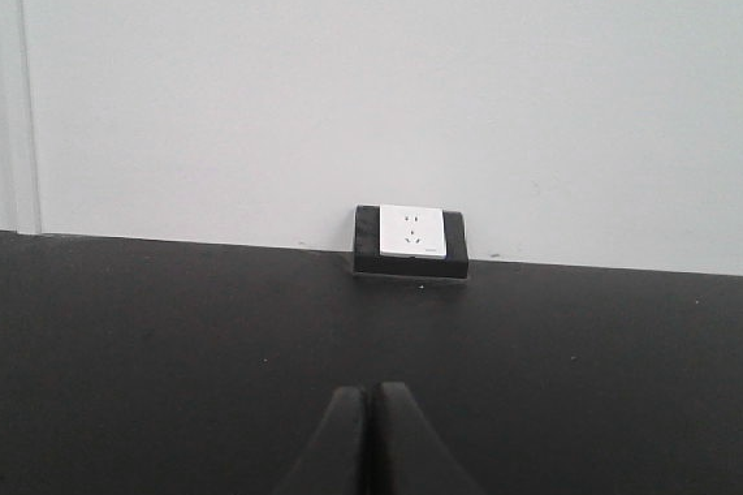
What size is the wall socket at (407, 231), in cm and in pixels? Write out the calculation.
True size: about 8.4 cm
Edge pixels: (380, 230), (444, 233)
Size in the image = sqrt((444 - 380)^2 + (233 - 230)^2) = 64 px
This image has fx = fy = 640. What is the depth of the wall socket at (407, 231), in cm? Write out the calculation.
Distance from the camera = focal length * true size / size in the image = 640 * 8.4 / 64 = 84.0 cm
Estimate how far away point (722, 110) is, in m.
0.857
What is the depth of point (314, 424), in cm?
48.3
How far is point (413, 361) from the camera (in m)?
0.591
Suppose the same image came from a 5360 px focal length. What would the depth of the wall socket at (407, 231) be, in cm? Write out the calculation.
Distance from the camera = focal length * true size / size in the image = 5360 * 8.4 / 64 = 703.5 cm
